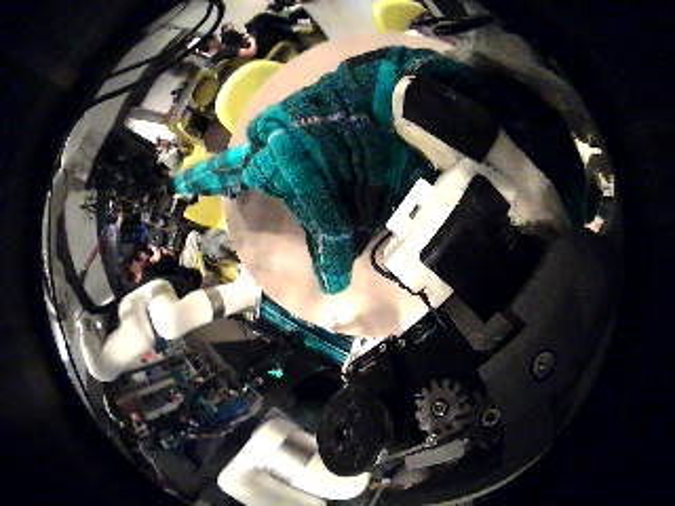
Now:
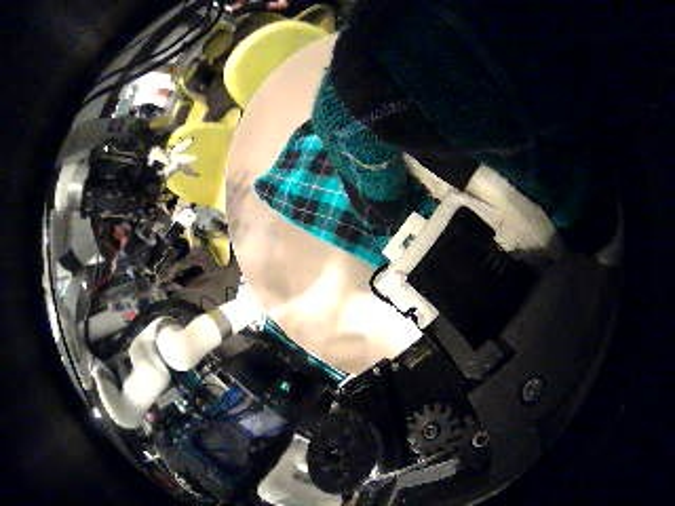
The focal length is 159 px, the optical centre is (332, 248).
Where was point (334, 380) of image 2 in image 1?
[333, 360]
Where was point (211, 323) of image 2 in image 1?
[206, 299]
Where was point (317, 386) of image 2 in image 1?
[318, 375]
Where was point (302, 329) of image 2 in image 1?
[286, 288]
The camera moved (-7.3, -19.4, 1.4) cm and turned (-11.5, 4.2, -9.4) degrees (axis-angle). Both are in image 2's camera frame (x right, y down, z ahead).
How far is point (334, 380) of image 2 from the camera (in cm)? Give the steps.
Same point in image 1: (333, 360)
Lens distortion: too large to triangulate
Estimated depth ≈ 43.2 cm
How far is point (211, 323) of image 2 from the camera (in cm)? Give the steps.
Same point in image 1: (206, 299)
Lens distortion: too large to triangulate
Estimated depth ≈ 32.8 cm
